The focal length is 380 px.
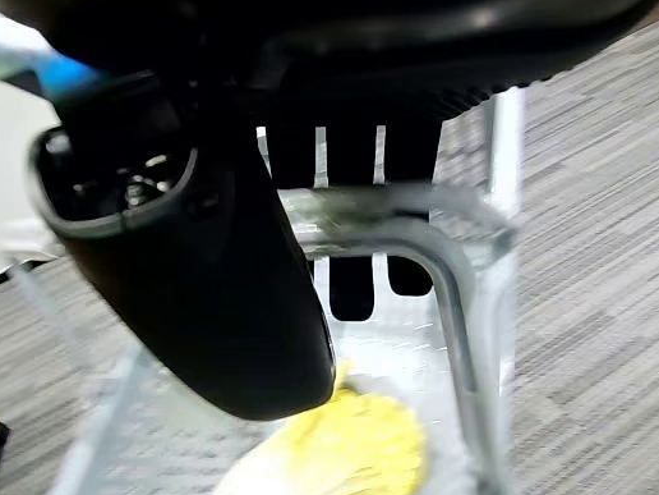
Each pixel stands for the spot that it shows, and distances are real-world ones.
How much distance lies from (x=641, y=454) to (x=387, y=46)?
77.8 centimetres

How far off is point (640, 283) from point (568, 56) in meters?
0.978

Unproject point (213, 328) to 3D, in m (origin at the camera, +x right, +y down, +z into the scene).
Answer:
(-0.018, 0.013, 0.061)

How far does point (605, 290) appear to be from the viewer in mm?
825

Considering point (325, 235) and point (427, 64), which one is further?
point (325, 235)

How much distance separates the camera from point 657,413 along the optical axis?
617mm

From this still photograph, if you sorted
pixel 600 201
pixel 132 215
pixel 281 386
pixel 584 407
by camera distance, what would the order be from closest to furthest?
pixel 132 215 → pixel 281 386 → pixel 584 407 → pixel 600 201

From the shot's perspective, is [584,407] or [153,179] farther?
[584,407]

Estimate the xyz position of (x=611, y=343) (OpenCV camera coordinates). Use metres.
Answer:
(0.523, 0.178, 0.732)

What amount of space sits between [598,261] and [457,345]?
3.038 ft

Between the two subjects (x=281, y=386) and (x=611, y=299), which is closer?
(x=281, y=386)

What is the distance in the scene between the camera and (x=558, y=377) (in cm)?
71.2

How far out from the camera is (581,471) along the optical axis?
0.591m

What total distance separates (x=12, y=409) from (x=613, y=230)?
1709 mm

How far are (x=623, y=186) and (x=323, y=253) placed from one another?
1.257m

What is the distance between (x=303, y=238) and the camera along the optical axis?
10.1cm

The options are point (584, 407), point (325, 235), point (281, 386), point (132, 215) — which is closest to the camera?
point (132, 215)

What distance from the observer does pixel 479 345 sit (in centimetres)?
14.9

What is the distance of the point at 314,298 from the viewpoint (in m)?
0.073

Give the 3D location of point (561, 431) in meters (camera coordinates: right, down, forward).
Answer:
(0.378, 0.301, 0.641)

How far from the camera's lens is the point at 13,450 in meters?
0.977

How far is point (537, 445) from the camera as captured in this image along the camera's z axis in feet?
2.090
